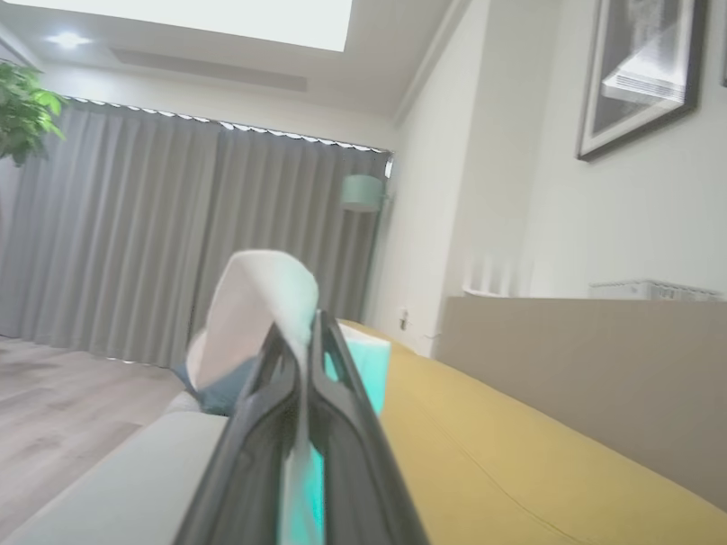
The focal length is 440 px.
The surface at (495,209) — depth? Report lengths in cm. Roughly 177.4 cm.
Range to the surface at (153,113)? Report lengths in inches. Roughly 139.3 in.
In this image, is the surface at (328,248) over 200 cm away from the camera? Yes.
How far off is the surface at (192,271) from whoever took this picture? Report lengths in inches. Roughly 137.8 in.
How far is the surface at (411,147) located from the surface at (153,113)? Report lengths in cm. Roughly 218.2 cm.
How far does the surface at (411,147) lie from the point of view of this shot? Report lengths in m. Roughly 3.007 m.
